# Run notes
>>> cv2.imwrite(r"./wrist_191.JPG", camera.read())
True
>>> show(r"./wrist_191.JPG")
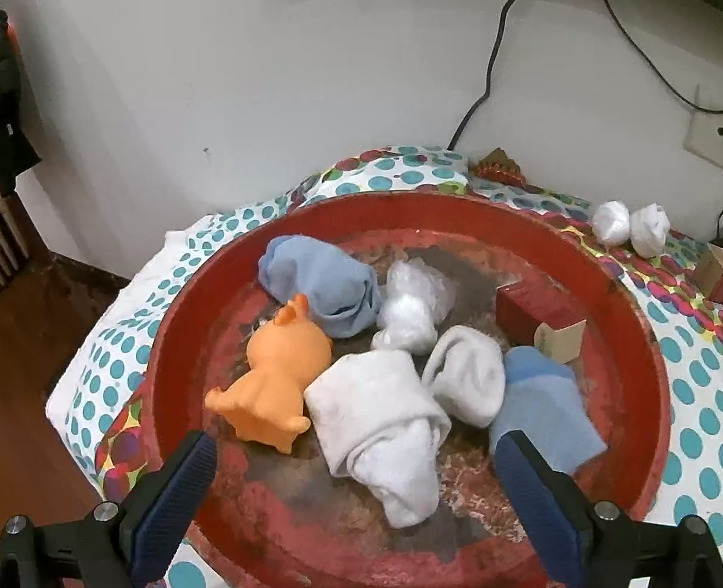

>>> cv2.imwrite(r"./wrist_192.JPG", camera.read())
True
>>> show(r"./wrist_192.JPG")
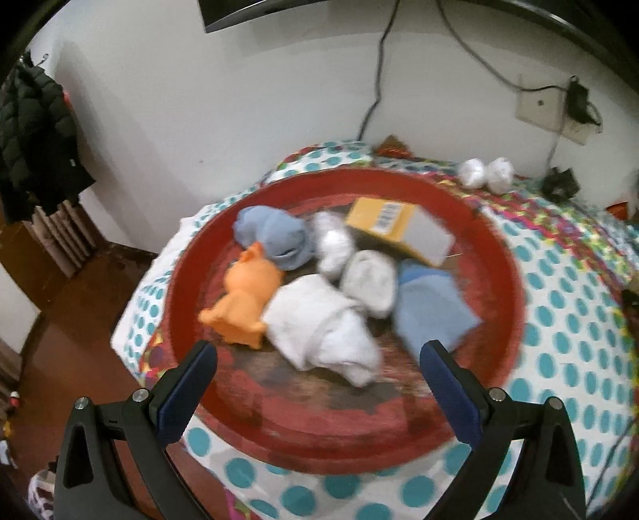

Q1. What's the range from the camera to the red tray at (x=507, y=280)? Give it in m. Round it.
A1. 0.16

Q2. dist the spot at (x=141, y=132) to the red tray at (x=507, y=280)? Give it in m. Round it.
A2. 0.96

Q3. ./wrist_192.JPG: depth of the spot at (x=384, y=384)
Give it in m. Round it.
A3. 0.16

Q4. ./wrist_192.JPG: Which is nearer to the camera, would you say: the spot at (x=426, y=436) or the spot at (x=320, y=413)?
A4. spot at (x=426, y=436)

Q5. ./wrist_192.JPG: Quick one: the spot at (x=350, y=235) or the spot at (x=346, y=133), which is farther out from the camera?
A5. spot at (x=346, y=133)

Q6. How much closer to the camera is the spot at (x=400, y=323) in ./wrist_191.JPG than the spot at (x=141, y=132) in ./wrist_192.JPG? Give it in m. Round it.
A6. 0.34

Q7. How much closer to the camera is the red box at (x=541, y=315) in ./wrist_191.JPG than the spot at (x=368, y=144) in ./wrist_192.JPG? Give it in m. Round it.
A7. 0.20

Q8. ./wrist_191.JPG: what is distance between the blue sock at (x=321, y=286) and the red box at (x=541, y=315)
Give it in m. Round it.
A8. 0.13

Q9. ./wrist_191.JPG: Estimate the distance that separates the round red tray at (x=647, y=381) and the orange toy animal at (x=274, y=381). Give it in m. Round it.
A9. 0.22

